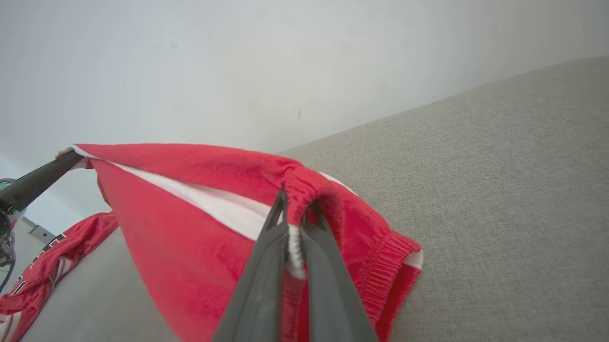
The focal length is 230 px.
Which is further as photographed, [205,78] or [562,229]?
[205,78]

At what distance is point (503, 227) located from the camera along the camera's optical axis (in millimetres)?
162

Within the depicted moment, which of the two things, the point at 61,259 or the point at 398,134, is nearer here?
the point at 398,134

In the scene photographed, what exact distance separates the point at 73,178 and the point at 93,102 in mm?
434

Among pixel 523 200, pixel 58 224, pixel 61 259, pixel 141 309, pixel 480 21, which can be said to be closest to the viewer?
pixel 523 200

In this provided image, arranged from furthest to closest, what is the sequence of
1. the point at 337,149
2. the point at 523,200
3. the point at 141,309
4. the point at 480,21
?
the point at 480,21 → the point at 337,149 → the point at 141,309 → the point at 523,200

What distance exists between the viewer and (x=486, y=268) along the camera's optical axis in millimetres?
148

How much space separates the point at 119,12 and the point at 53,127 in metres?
0.51

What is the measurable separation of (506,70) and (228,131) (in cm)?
61.2

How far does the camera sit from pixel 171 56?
51.3 centimetres

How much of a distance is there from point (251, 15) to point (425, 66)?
34.9 centimetres

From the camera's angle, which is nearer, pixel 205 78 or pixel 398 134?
pixel 398 134

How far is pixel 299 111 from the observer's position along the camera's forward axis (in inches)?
21.36

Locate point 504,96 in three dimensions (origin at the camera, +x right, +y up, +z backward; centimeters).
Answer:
(24.3, 11.5, -27.9)

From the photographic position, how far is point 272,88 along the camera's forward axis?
0.52m

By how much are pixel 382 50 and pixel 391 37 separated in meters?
0.02

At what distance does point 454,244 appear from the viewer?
0.17 m

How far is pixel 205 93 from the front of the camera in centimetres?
55.3

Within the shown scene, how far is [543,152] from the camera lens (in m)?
0.19

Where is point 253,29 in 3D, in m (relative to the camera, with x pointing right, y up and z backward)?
(-0.104, 0.318, -0.454)

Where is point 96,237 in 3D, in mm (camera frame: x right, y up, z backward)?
(-437, -99, -469)

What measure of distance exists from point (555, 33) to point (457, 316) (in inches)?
21.13

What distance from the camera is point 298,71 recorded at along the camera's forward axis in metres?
0.49
